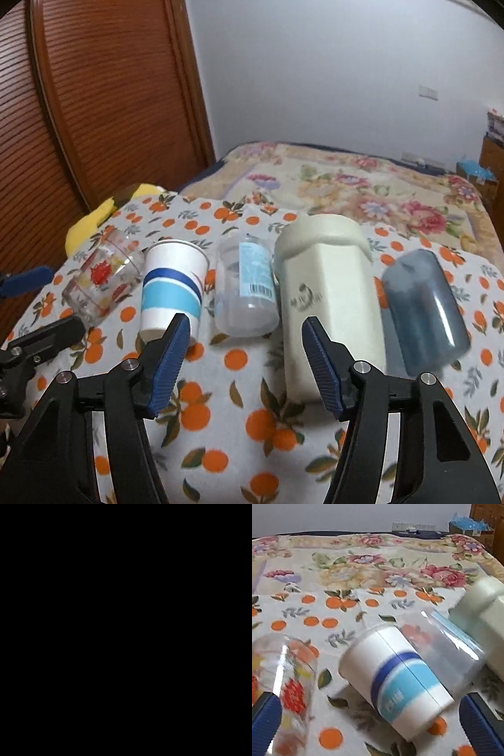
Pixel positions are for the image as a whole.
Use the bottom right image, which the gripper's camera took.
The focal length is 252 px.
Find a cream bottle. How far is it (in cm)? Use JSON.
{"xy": [501, 634], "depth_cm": 22.6}
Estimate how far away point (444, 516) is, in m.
2.125
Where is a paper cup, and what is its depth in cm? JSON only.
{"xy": [395, 678], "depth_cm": 18.6}
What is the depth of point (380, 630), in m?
0.209
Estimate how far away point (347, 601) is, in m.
0.356
